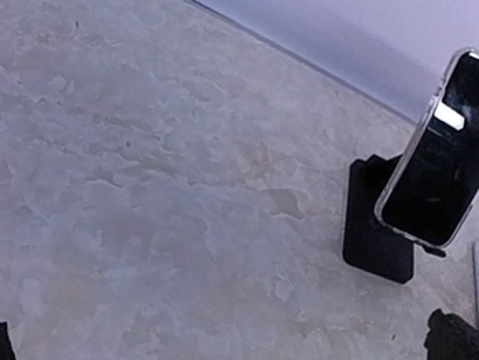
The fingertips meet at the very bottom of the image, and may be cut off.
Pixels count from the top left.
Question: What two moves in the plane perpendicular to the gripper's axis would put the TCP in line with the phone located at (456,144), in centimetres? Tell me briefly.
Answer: Move 18.2 centimetres right and 8.3 centimetres down.

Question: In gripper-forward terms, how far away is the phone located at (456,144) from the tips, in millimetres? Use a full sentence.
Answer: The approach depth from the fingertips to the phone located at (456,144) is about 228 millimetres.

